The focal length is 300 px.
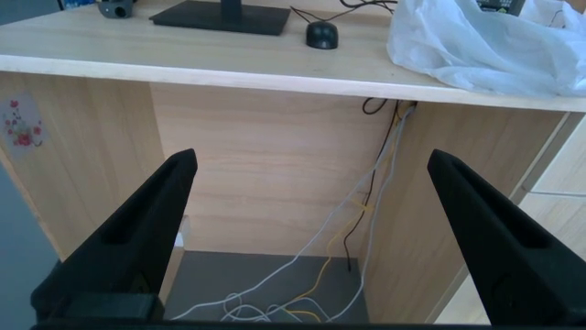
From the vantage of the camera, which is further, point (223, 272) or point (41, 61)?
point (223, 272)

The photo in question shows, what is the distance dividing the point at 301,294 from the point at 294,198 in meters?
0.377

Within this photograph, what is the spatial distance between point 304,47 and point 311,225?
2.668 ft

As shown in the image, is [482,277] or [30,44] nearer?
[482,277]

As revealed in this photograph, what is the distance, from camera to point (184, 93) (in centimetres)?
83.2

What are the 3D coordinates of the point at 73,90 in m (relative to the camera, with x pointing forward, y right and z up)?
(0.562, -0.417, 0.157)

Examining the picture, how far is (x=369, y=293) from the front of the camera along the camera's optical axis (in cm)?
109.5

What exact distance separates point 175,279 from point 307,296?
0.519m

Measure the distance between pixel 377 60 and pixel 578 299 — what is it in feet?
1.381

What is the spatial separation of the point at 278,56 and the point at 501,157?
1.344ft

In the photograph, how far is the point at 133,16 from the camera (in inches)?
21.69

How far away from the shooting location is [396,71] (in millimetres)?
398

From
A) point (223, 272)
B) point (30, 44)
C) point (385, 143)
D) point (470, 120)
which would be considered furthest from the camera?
point (223, 272)

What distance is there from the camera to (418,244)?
75.7 centimetres

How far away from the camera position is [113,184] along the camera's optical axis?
73.2cm

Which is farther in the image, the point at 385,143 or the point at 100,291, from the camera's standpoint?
the point at 385,143

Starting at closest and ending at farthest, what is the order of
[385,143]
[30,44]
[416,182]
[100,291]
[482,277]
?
[100,291], [482,277], [30,44], [416,182], [385,143]

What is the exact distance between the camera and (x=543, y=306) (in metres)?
0.071

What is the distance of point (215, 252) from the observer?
1251 millimetres

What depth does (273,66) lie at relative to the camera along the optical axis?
38.6 cm

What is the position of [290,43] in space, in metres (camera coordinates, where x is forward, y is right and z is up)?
(0.470, -0.002, 0.204)

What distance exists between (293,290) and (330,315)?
0.542 feet

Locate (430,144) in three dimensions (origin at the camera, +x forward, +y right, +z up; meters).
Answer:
(0.725, 0.340, 0.068)
